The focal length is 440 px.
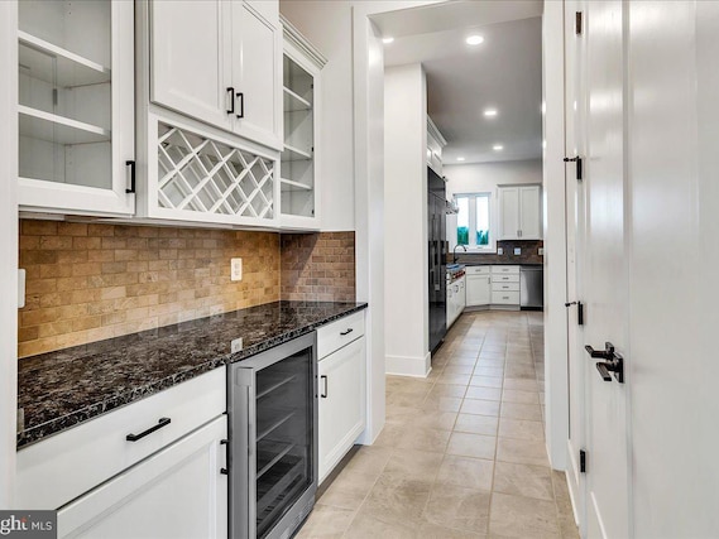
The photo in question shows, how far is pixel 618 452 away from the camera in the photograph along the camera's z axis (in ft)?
4.12

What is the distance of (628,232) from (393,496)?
1712mm

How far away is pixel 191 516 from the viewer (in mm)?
1242

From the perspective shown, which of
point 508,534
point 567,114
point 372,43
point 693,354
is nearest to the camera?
point 693,354

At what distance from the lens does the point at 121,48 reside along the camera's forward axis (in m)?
1.39

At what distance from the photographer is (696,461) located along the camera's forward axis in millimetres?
686

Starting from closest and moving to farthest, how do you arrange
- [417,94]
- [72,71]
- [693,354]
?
[693,354] < [72,71] < [417,94]

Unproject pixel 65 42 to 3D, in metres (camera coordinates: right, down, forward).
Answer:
(-0.86, -0.66, 1.30)

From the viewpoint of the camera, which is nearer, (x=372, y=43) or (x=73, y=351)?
(x=73, y=351)

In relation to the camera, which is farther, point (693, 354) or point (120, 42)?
point (120, 42)

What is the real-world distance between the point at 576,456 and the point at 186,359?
1.78 meters

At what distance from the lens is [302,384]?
6.34ft

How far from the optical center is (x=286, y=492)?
5.93 feet

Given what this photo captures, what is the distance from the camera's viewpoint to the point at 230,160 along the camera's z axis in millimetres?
1922

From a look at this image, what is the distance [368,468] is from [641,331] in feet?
6.06

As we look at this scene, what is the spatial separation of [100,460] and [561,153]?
2.48 meters

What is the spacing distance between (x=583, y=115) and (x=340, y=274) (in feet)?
5.22

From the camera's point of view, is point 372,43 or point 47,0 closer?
point 47,0

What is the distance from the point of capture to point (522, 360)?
4820 mm

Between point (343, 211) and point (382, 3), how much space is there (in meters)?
1.30

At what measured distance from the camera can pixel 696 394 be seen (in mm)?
688

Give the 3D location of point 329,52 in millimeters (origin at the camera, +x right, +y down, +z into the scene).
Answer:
(-192, -1389, 2787)

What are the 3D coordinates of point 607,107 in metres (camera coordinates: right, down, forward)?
(0.76, -0.50, 1.32)
